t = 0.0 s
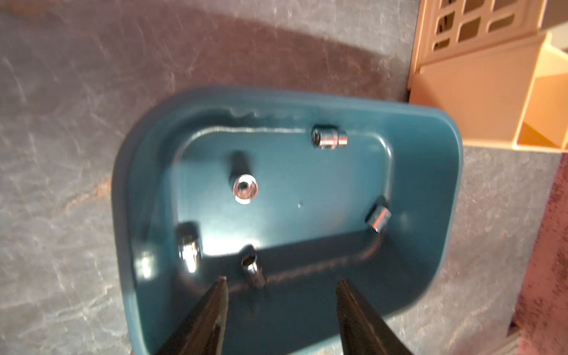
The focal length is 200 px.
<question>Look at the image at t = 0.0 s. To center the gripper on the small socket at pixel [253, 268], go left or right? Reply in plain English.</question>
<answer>Pretty sure it's left.</answer>
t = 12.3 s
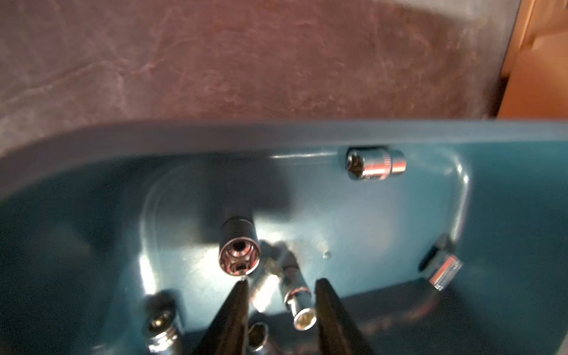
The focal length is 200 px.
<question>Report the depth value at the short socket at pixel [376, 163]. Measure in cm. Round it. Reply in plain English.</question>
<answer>Roughly 11 cm from the viewpoint.</answer>
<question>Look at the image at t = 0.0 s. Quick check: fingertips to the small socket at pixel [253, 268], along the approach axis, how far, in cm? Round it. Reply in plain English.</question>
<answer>6 cm forward.</answer>
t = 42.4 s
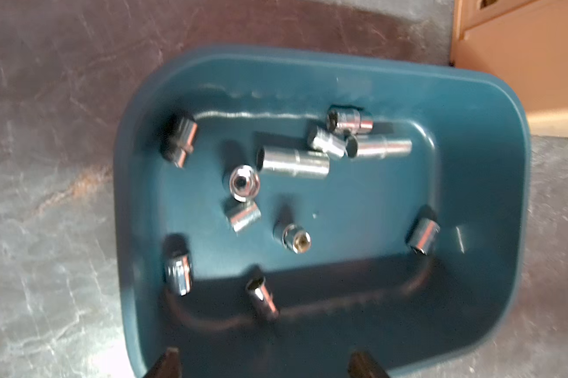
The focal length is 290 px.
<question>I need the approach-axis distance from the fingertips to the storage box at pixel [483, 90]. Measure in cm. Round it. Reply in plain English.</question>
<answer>Roughly 12 cm ahead of the tips.</answer>
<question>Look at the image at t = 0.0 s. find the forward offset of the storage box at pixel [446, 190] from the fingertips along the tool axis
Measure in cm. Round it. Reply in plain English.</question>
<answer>Around 9 cm forward.</answer>
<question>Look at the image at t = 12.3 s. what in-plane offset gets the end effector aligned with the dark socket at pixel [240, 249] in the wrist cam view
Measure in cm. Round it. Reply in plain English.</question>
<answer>I'd say 2 cm left and 2 cm up.</answer>
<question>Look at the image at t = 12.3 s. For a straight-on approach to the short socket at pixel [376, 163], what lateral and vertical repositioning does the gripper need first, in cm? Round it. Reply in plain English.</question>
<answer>The move is 5 cm right and 5 cm up.</answer>
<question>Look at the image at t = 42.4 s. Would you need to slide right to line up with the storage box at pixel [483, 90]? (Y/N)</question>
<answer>Y.</answer>
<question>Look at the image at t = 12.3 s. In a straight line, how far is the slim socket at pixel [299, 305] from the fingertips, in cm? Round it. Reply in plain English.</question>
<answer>That's about 2 cm.</answer>
